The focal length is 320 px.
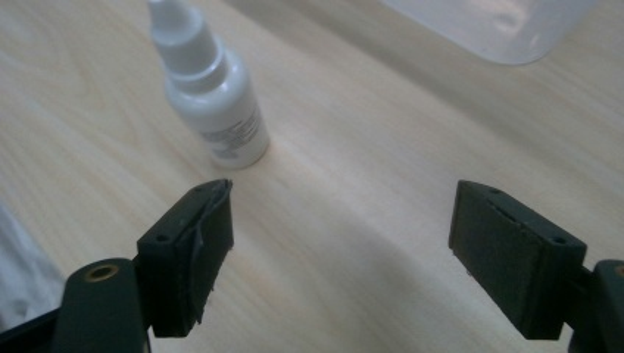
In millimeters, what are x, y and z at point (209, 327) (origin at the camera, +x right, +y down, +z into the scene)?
(-41, 61, 129)

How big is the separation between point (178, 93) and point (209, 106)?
1.1 centimetres

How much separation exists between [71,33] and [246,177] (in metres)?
0.15

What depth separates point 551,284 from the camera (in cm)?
6.5

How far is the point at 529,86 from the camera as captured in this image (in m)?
0.16

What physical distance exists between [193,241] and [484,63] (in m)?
0.17

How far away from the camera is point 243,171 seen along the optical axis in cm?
15.3

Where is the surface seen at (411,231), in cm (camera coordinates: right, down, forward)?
(4.4, 2.4, 13.9)

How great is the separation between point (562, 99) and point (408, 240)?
0.11 m

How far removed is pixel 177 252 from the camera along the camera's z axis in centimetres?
6.4

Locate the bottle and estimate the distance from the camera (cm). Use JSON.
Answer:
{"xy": [214, 88], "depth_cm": 10.5}

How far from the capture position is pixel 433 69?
169 mm

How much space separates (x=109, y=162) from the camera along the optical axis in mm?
158

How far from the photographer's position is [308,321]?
0.13 metres

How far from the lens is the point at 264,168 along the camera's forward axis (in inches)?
6.03

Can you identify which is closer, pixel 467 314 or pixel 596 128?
pixel 467 314

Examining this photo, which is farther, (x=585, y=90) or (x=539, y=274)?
(x=585, y=90)

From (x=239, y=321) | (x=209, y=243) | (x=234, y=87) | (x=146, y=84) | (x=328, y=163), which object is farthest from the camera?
(x=146, y=84)
